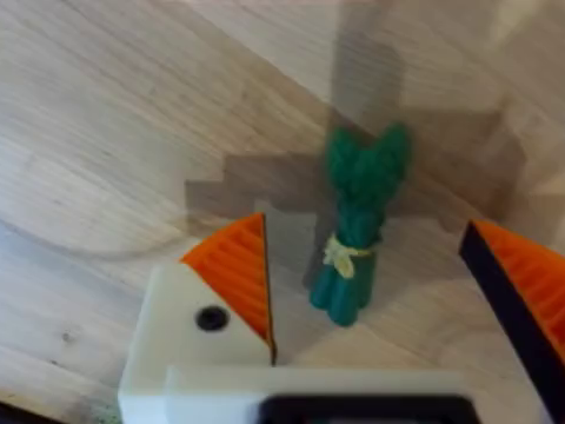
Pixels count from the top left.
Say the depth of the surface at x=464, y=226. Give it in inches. 8.4
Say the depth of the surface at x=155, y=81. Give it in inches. 6.8
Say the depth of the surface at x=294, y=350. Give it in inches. 10.2
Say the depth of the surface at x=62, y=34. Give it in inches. 6.4
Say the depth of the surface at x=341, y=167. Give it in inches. 7.0
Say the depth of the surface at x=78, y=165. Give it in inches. 7.5
